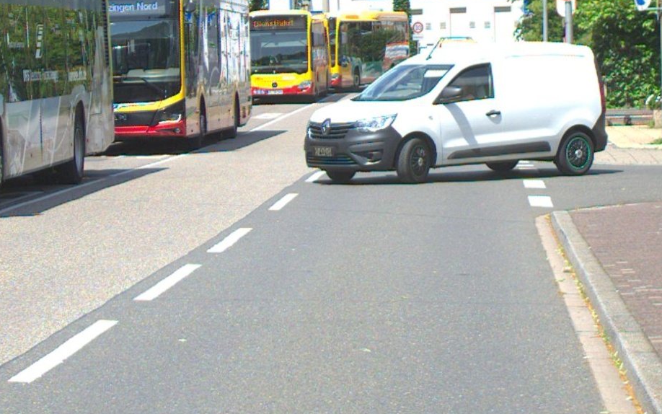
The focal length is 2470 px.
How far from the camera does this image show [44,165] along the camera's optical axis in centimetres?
2925

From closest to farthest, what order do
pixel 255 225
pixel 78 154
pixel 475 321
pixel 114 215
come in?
pixel 475 321 < pixel 255 225 < pixel 114 215 < pixel 78 154

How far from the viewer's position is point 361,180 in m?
32.1

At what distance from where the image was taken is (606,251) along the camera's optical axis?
19641mm

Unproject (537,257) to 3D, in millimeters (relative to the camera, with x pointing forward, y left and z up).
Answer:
(20204, -1677, -404)

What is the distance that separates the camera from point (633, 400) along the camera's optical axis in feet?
38.5

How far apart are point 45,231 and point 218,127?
23202mm

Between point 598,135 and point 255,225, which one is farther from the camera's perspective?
point 598,135

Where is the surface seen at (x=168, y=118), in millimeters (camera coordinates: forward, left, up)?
(44303, 2916, 1573)

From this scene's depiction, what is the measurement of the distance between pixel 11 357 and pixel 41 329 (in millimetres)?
1378

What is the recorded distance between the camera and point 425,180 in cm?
3178

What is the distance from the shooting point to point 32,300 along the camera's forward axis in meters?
16.3

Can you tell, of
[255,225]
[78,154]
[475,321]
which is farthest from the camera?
[78,154]

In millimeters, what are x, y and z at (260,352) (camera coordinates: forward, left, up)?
(13319, 378, -776)

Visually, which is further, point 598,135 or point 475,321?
point 598,135

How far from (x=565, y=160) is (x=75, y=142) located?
8769 mm

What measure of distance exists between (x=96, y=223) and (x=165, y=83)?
20.1 meters

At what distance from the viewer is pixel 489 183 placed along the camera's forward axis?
31.2 meters

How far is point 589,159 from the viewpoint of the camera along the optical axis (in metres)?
33.6

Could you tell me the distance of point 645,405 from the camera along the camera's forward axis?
1158 centimetres

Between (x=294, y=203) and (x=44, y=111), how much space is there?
12.1 feet

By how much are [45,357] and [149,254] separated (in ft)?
24.5
